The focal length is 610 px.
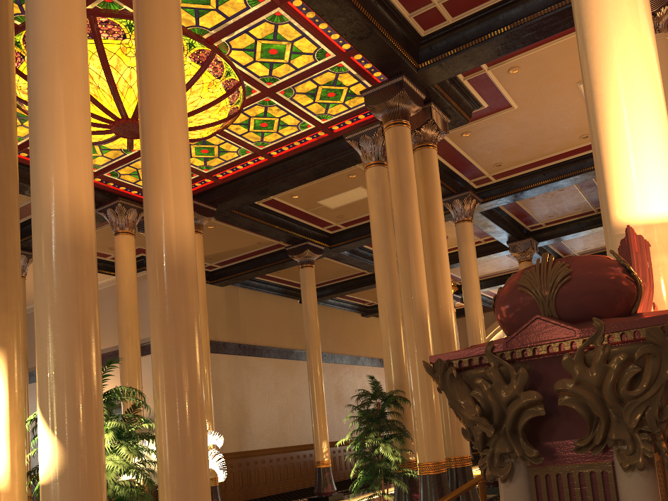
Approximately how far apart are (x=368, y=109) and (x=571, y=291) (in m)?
7.85

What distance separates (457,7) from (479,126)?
3.03 metres

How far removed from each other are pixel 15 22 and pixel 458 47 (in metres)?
5.00

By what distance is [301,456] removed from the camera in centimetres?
1826

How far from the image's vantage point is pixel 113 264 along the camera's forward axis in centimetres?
1557

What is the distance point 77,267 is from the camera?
12.7ft

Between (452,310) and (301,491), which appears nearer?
(452,310)

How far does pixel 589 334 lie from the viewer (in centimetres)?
99

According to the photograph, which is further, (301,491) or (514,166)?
(301,491)

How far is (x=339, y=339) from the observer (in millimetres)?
21585

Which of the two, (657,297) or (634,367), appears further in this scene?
(657,297)

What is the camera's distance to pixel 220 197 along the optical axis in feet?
39.1

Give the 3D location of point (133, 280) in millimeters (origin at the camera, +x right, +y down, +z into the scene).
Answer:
(-3519, 562, 11254)

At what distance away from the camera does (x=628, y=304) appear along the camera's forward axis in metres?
1.15

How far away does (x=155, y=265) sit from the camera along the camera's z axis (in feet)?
14.9

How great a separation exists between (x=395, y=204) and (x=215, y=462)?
5617 millimetres

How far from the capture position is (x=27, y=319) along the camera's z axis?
19217 millimetres

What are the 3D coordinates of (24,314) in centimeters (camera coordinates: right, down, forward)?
(-629, 135, 1313)

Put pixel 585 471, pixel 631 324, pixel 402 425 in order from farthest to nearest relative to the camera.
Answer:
pixel 402 425 → pixel 585 471 → pixel 631 324

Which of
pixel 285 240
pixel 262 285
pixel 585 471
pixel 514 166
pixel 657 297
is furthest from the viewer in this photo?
pixel 262 285

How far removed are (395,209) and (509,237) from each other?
26.2ft

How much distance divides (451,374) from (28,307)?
20402mm

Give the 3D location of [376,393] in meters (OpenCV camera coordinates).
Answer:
(0.57, 1.91, 8.07)
